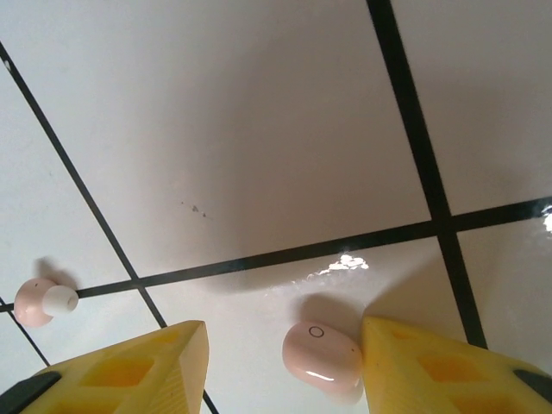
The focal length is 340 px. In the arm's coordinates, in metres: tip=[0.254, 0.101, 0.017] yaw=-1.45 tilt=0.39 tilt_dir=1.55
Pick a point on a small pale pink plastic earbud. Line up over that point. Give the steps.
Small pale pink plastic earbud: pixel (43, 299)
Going straight down, the gripper lands at: (287, 329)
Offset right in the image ≈ -0.098 m
Offset up in the image ≈ -0.012 m, after correcting for the viewing angle (in raw pixels, the point is above the landing spot)
Image right, in the arm's axes = (cos(yaw), sin(yaw)) = (cos(-1.45), sin(-1.45)) = (0.121, -0.993)
Image up, in the arm's axes = (-sin(yaw), cos(yaw)) = (0.993, 0.121)
Move = offset right × image right + offset up × image up = -0.098 × (0.121, -0.993) + (-0.012) × (0.993, 0.121) = (-0.024, 0.096) m
Target = tip + move = (0.254, 0.101) + (-0.024, 0.096) = (0.230, 0.197) m
Distance to move = √((-0.024)² + 0.096²) = 0.099 m
Already lined up (within 0.02 m)? 0.099 ≥ 0.02, so no
